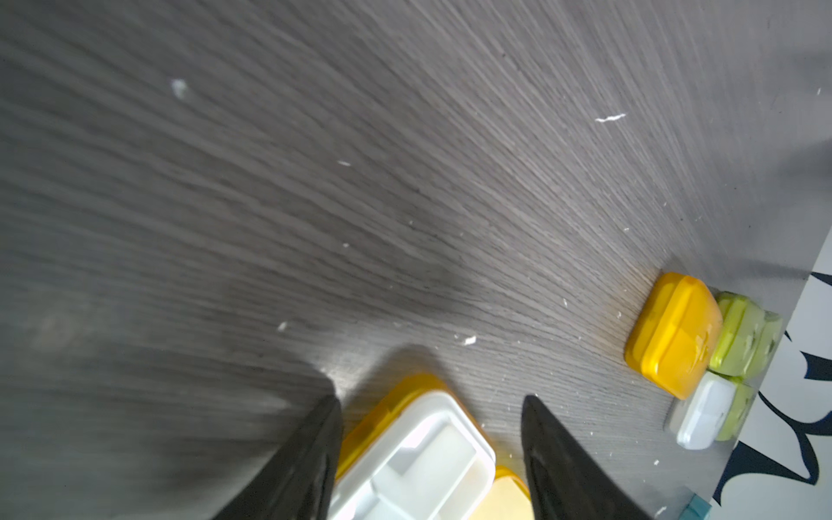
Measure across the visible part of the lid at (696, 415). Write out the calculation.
Real span ≈ 7.0 cm
Endpoints: (682, 446), (717, 374)
Span in pixels = √((717 − 682)² + (446 − 374)²) = 80 px
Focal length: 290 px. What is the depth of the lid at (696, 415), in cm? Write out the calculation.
Depth = focal length × real span ÷ span in pixels = 290 × 7.0 ÷ 80 = 25.4 cm
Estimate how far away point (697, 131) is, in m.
0.183
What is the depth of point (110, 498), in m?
0.070
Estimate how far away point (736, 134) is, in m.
0.216
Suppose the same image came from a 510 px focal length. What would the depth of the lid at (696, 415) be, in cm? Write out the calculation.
Depth = focal length × real span ÷ span in pixels = 510 × 7.0 ÷ 80 = 44.6 cm
